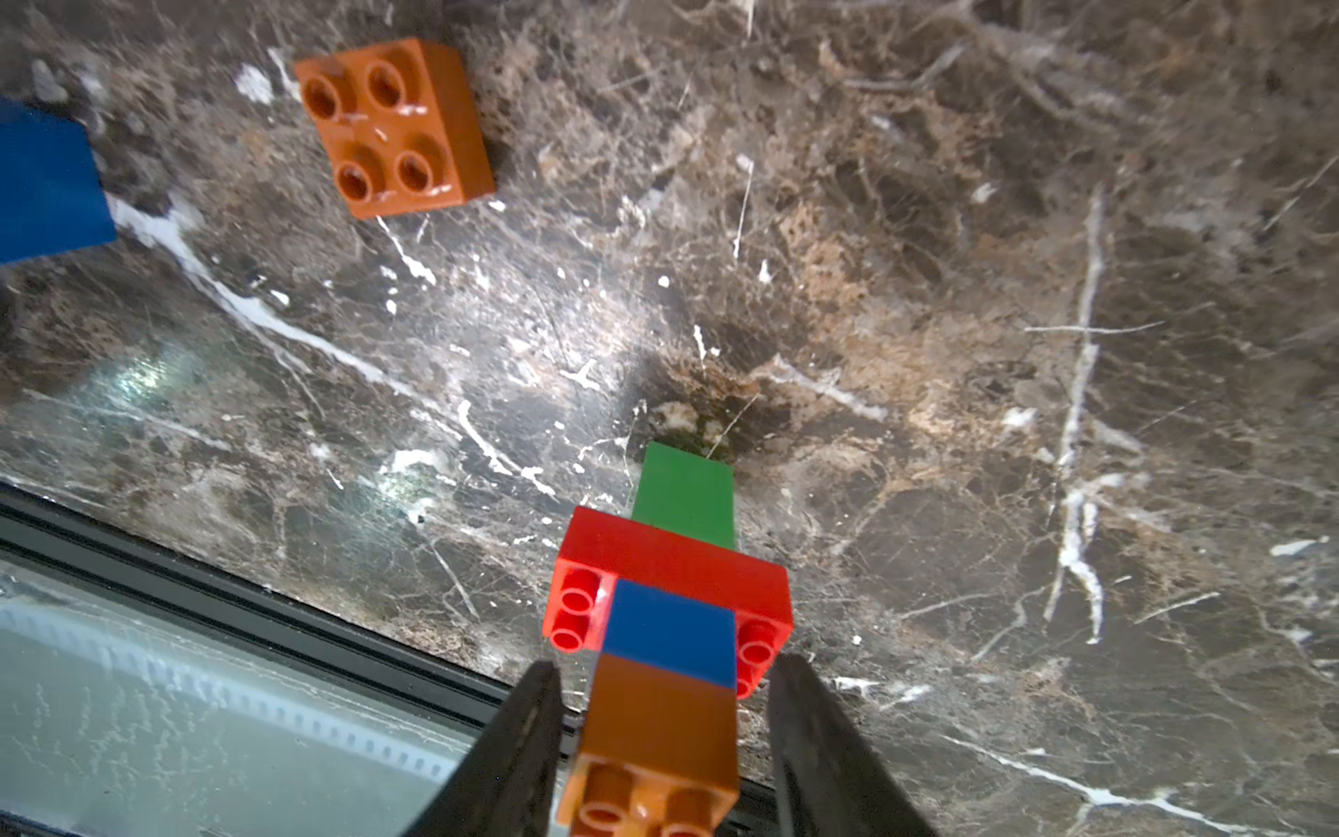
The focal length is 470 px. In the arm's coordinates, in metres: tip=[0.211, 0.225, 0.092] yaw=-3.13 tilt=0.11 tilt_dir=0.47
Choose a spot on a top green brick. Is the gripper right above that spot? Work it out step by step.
Top green brick: pixel (685, 489)
Spot straight below the gripper: (684, 555)
Error right in the picture: about -0.002 m
Error up in the picture: about -0.004 m
Picture right, in the arm's axes = (cos(yaw), sin(yaw)) = (cos(-3.13), sin(-3.13)) = (-1.000, -0.012)
Picture up, in the arm's axes = (-sin(yaw), cos(yaw)) = (0.012, -1.000)
Move = error right * picture right + error up * picture up = -0.002 * (-1.000, -0.012) + (-0.004) * (0.012, -1.000) = (0.002, 0.004) m
Target = tip + move = (0.211, 0.225) + (0.002, 0.004) = (0.213, 0.229) m
Distance to move = sqrt(0.002^2 + 0.004^2) = 0.004 m
Lined up (within 0.02 m)? 0.004 < 0.02, so yes
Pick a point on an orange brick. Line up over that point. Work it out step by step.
Orange brick: pixel (388, 100)
Spot straight below the gripper: (684, 555)
Error right in the picture: about -0.072 m
Error up in the picture: about 0.097 m
Picture right, in the arm's axes = (cos(yaw), sin(yaw)) = (cos(-3.13), sin(-3.13)) = (-1.000, -0.012)
Picture up, in the arm's axes = (-sin(yaw), cos(yaw)) = (0.012, -1.000)
Move = error right * picture right + error up * picture up = -0.072 * (-1.000, -0.012) + 0.097 * (0.012, -1.000) = (0.073, -0.096) m
Target = tip + move = (0.211, 0.225) + (0.073, -0.096) = (0.284, 0.129) m
Distance to move = sqrt(0.073^2 + (-0.096)^2) = 0.121 m
Lined up before moving (within 0.02 m)? 0.121 >= 0.02, so no
